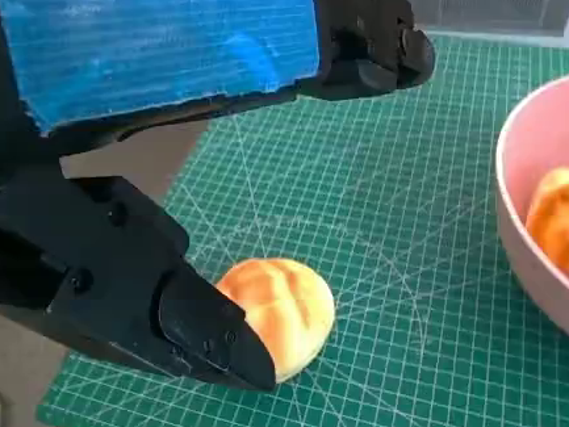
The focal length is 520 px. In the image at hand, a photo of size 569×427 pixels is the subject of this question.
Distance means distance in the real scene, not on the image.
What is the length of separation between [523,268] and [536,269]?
0.045 feet

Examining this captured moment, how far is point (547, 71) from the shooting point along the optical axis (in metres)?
0.453

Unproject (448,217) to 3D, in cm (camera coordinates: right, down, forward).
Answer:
(11.9, 0.3, 36.8)

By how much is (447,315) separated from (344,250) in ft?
0.266

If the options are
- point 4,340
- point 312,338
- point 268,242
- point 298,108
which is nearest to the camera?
point 312,338

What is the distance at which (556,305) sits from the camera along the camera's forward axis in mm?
249

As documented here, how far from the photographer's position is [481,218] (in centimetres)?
36.4

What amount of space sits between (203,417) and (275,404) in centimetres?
4.1

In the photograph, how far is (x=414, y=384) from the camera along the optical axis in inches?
11.82

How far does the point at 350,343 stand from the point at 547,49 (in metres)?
0.355

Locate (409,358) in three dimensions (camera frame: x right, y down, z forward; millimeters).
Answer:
(75, 86, 309)

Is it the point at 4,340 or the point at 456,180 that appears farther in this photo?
the point at 4,340

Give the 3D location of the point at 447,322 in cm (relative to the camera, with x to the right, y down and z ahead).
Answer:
(10.2, 6.8, 32.0)

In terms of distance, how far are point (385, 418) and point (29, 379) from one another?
109.5 centimetres

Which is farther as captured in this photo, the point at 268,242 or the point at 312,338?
the point at 268,242

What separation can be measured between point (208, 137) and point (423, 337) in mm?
243

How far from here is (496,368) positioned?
299 mm

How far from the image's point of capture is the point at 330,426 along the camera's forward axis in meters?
0.292

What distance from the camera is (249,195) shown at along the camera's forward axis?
0.400m

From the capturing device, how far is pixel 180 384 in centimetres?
31.6

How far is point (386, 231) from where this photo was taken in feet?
1.200

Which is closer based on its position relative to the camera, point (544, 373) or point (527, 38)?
point (544, 373)

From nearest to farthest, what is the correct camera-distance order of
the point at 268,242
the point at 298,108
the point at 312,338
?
the point at 312,338
the point at 268,242
the point at 298,108
